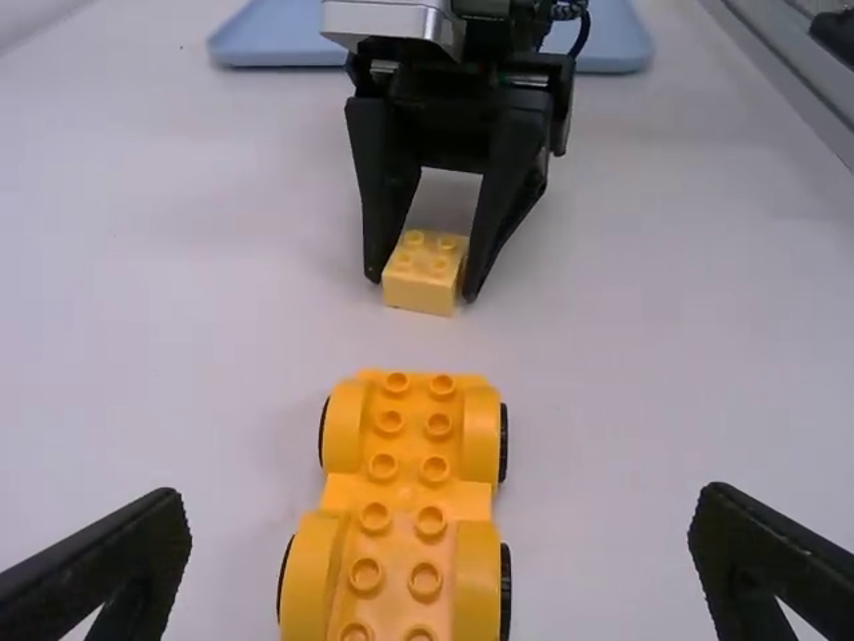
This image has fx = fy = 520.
Distance, please: fingertips to the pale yellow block. Use a full sentence.
Answer:
The separation between the fingertips and the pale yellow block measures 147 millimeters.
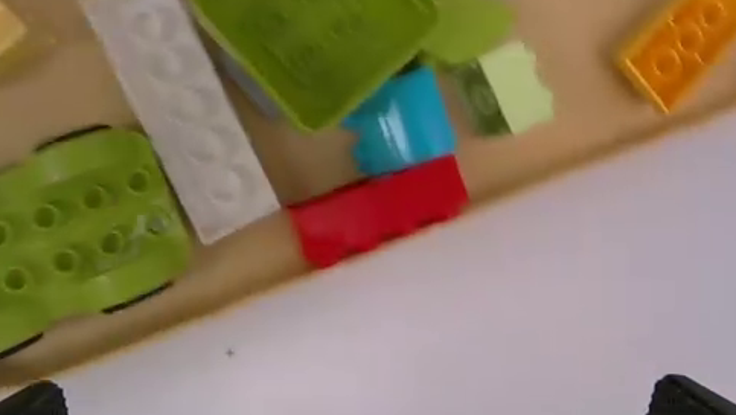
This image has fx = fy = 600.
Distance, please: fingertips to the small yellow block at x=707, y=16. Use a full sentence.
Answer:
The separation between the fingertips and the small yellow block at x=707, y=16 measures 247 millimeters.
